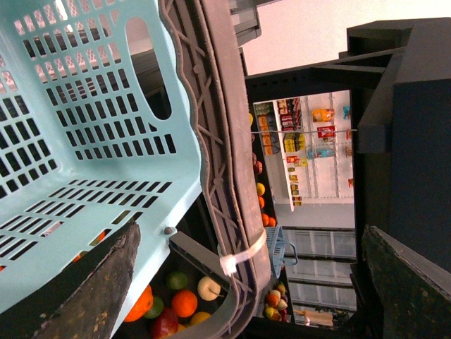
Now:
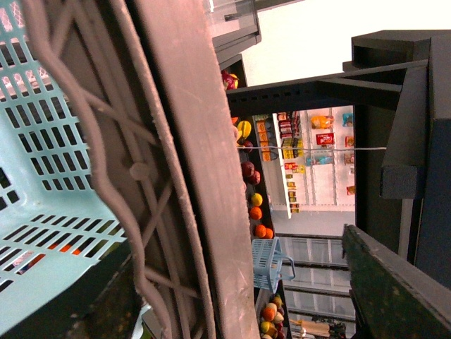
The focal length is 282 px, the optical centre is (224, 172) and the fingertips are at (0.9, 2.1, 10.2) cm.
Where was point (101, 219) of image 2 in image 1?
[126, 180]
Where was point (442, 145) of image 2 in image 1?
[401, 104]
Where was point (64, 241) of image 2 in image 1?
[99, 196]
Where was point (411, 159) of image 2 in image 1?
[382, 120]
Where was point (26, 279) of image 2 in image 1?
[71, 223]
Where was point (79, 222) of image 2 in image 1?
[108, 183]
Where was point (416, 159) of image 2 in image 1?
[385, 119]
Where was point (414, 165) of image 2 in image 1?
[383, 124]
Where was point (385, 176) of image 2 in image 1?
[362, 133]
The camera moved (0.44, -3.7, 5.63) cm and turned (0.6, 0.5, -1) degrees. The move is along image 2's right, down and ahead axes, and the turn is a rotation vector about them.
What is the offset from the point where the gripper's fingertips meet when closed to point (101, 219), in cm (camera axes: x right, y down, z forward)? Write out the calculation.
Same point in image 1: (126, 180)
Lens distortion: small
Corrected for the turn = (126, 180) rotated by (-0.6, -0.5, 1) degrees = (123, 181)
Disparity in y = 181 - 219 = -38 px
Pixels from centre = 181 - 172 = 9 px
Depth = (focal length * move down - pixels from centre * move ahead) / disparity = (282 * (-3.7) - 9 * 5.63) / (-38) = (-1043.4 - 50.67) / (-38) = -1094.07 / (-38) = 28.8 cm
Right of the camera ~ -12.7 cm
Down from the camera ~ 4.8 cm
Offset = (right, down, depth) - fingertips = (-12.7, 4.8, 28.8) - (0.9, 2.1, 10.2) = (-13.6, 2.7, 18.6) cm
Would the fingertips close on that exact spot? no
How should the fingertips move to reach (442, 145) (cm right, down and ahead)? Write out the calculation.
Same point in image 1: (401, 104)
Lens distortion: small
Corrected for the turn = (401, 104) rotated by (-0.6, -0.5, 1) degrees = (398, 111)
Disparity in x = 398 - 442 = -44 px
Pixels from centre = 398 - 224 = 174 px
Depth = (focal length * move right - pixels from centre * move ahead) / disparity = (282 * 0.44 - 174 * 5.63) / (-44) = (124.08 - 979.62) / (-44) = -855.54 / (-44) = 19.4 cm
Right of the camera = (x - centre x) * depth / focal length = (442 - 224) * 19.4 / 282 = 15.0 cm
Down from the camera = (y - centre y) * depth / focal length = (145 - 172) * 19.4 / 282 = -1.9 cm
Offset = (right, down, depth) - fingertips = (15.0, -1.9, 19.4) - (0.9, 2.1, 10.2) = (14.1, -4.0, 9.2) cm
Would the fingertips close on that exact spot? no
